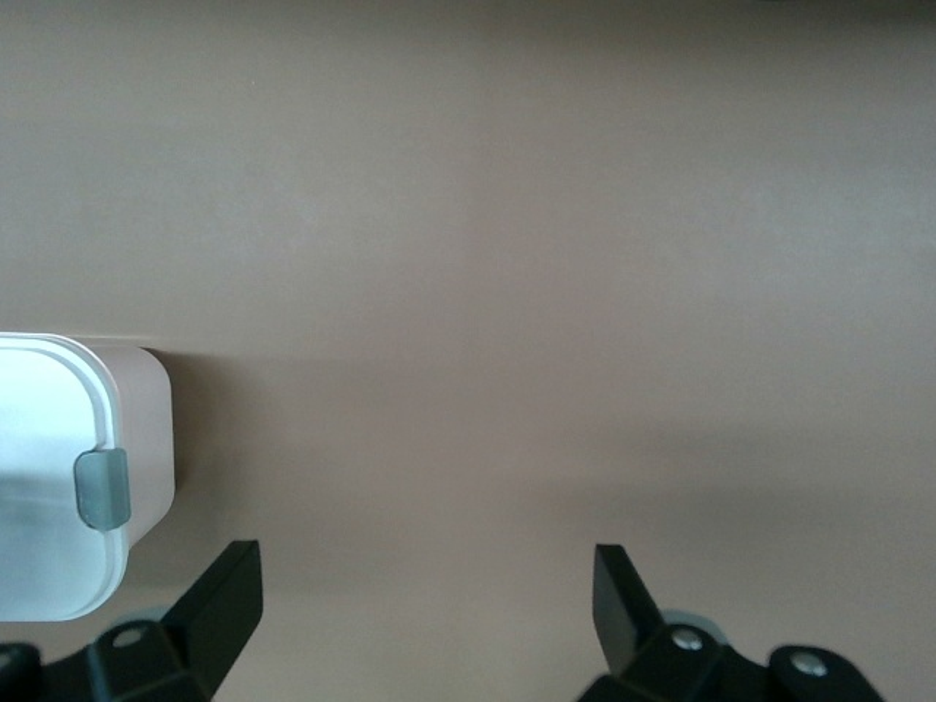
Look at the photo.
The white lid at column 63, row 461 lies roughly 42.4 cm from the fingertips.
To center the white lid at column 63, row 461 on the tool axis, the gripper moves 31.2 cm left and 5.9 cm down.
